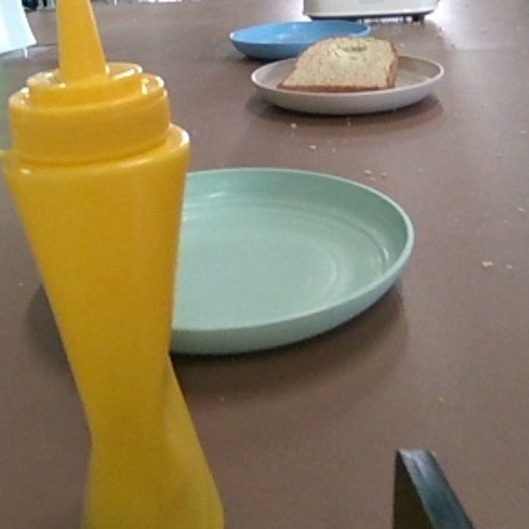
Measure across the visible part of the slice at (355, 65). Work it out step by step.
Actual size ≈ 10.7 cm
Endpoints: (295, 65), (397, 65)
Size in the image = 397 - 295 = 102 px
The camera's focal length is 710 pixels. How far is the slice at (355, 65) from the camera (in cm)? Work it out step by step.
Depth = focal length * actual size / size in the image = 710 * 10.7 / 102 = 74.5 cm
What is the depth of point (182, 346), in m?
0.298
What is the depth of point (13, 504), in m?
0.244
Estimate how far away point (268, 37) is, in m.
1.024
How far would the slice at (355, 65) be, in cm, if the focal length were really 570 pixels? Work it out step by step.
Depth = focal length * actual size / size in the image = 570 * 10.7 / 102 = 59.8 cm
